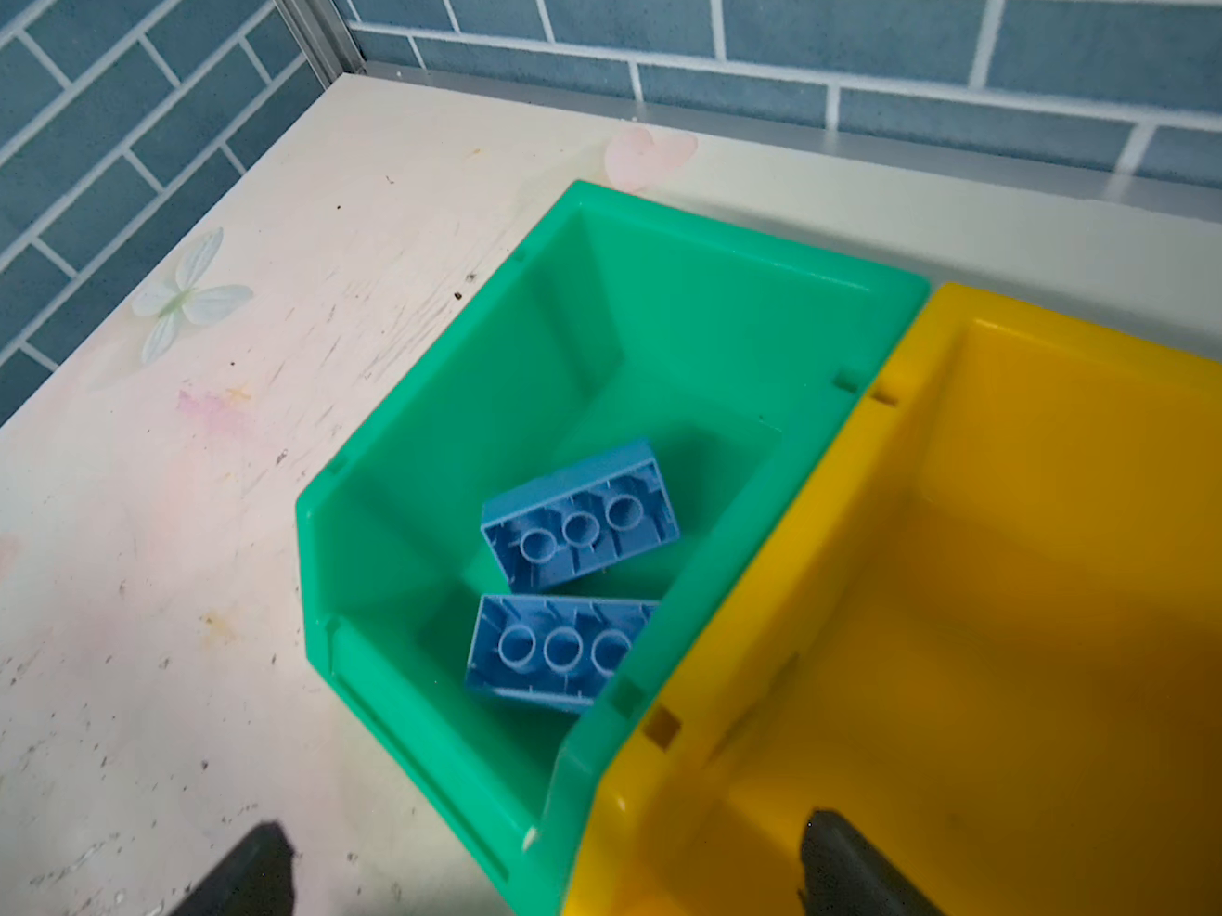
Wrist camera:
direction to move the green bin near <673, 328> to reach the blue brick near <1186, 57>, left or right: right
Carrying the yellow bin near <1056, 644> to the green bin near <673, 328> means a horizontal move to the left in the frame.
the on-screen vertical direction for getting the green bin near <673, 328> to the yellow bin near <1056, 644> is down
